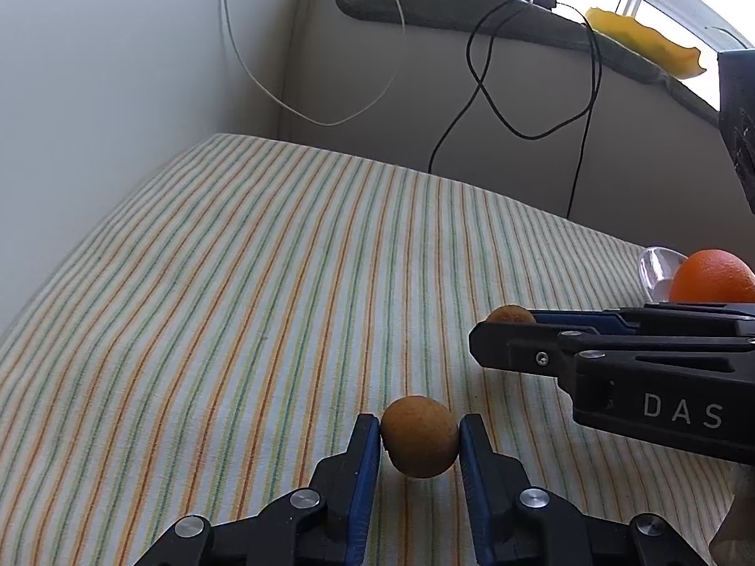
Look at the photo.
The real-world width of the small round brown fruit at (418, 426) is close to 2 centimeters.
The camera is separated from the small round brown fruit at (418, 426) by 11 centimeters.
